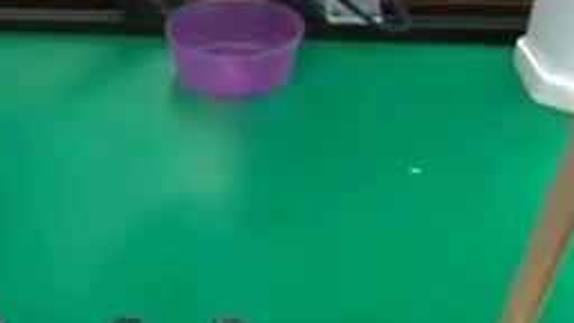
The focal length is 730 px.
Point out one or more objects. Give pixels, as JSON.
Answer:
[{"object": "small purple bowl", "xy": [236, 48]}]

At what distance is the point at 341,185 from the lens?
0.551 meters

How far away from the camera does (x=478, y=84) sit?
2.253 feet

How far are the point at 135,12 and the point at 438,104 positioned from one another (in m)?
0.303

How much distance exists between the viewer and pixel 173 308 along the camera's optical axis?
43.3cm

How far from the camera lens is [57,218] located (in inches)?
19.57

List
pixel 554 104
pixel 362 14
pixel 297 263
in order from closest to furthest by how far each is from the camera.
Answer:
1. pixel 297 263
2. pixel 554 104
3. pixel 362 14

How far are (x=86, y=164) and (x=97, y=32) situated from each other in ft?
0.788

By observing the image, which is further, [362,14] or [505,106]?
[362,14]

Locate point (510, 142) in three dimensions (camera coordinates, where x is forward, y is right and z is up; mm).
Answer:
(613, 163, 12)

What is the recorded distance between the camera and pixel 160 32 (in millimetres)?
744

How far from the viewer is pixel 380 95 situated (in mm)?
665

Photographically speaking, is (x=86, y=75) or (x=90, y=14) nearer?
(x=86, y=75)

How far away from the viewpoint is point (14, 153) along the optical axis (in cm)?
55.9

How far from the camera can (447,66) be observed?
71.2cm

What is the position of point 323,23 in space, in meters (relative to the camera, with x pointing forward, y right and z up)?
(0.745, 0.030, 0.130)

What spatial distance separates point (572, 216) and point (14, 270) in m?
0.314

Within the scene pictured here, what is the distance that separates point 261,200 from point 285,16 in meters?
0.228
